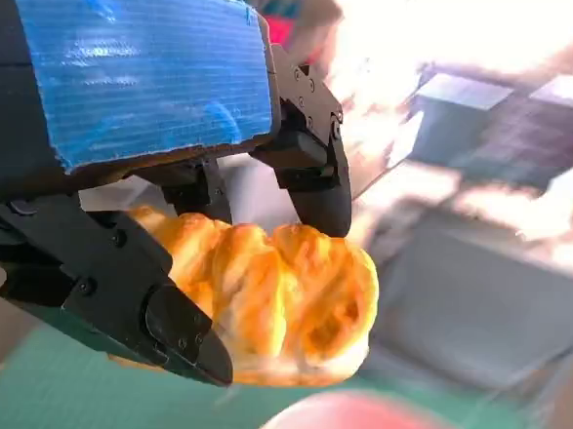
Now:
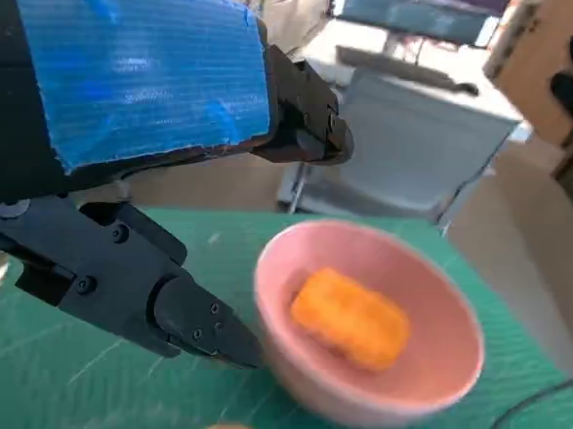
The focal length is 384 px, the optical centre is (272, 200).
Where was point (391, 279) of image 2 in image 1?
out of view
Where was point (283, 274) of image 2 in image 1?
out of view
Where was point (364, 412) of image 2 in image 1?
out of view
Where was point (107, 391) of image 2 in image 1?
out of view
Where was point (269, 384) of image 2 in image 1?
out of view
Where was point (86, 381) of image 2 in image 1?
out of view
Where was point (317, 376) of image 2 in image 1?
out of view
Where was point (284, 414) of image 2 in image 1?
out of view
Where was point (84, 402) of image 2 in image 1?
out of view
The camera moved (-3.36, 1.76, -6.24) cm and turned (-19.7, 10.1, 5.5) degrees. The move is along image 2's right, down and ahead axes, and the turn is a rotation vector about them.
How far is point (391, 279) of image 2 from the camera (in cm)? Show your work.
Match in image 1: out of view, so can't triangulate
Estimated depth ~ 39.5 cm
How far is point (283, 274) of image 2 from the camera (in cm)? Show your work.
Match in image 1: out of view, so can't triangulate
Estimated depth ~ 37.7 cm
